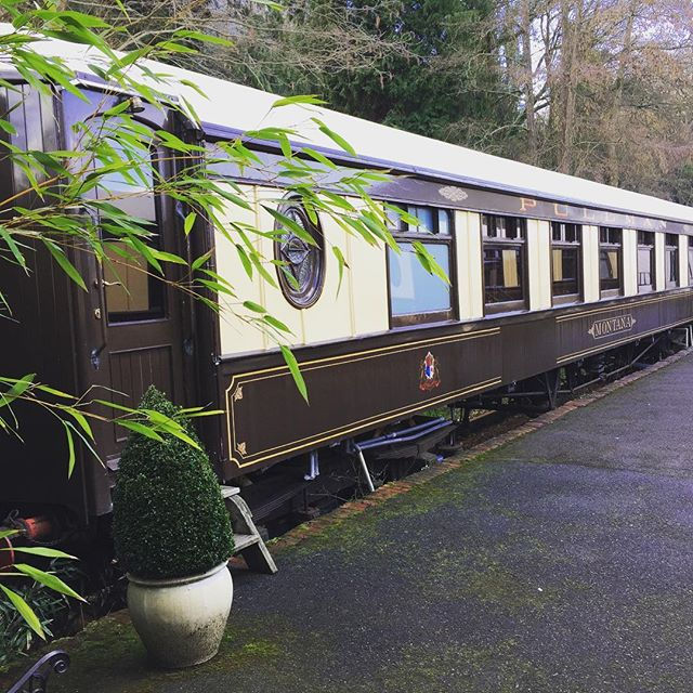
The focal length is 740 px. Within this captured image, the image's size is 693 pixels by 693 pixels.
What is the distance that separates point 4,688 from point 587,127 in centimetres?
1939

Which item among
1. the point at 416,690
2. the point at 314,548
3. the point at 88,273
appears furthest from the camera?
the point at 314,548

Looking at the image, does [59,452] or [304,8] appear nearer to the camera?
[59,452]

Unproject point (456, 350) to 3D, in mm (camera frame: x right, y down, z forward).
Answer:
(1043, 36, 6980)

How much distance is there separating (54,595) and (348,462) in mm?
2617

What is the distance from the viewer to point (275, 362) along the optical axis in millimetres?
4867

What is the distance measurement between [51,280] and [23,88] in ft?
3.12

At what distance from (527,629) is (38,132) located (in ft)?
11.4

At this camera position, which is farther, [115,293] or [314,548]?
[314,548]

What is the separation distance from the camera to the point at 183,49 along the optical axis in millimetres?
1787

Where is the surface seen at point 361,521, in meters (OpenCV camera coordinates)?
(0.11, 1.26, 5.32)

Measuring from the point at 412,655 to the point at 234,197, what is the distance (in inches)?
94.8

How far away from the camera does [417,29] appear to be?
57.6 feet

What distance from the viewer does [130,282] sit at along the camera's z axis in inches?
163

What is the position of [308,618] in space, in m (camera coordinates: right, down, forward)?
(-0.20, 1.41, 3.81)

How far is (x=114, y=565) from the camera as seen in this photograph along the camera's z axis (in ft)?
14.2

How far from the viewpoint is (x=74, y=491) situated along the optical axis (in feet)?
12.3

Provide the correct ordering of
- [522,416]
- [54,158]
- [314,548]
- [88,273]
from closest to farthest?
[54,158] < [88,273] < [314,548] < [522,416]

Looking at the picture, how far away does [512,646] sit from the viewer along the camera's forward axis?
3447mm

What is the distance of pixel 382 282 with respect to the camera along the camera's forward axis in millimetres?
5961

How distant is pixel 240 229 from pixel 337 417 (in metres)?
3.50

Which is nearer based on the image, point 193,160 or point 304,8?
point 193,160

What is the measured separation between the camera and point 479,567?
4.40m
